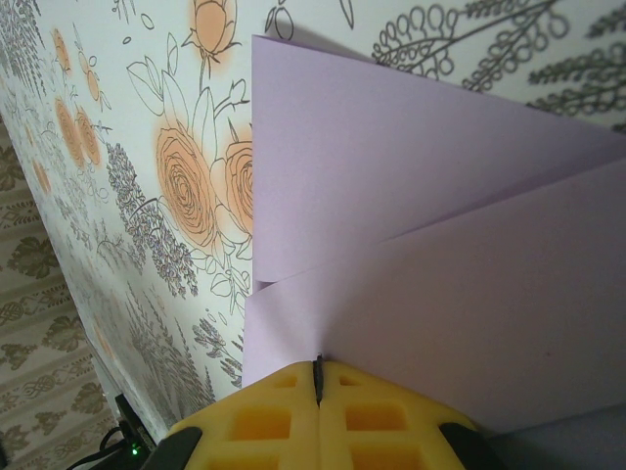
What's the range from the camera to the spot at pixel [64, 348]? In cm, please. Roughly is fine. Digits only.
63
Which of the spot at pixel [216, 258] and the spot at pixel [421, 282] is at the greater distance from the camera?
spot at pixel [216, 258]
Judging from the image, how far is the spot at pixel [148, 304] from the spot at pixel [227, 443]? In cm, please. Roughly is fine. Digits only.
17
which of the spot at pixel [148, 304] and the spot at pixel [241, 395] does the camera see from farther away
spot at pixel [148, 304]
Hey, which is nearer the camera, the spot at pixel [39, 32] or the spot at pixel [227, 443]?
spot at pixel [227, 443]
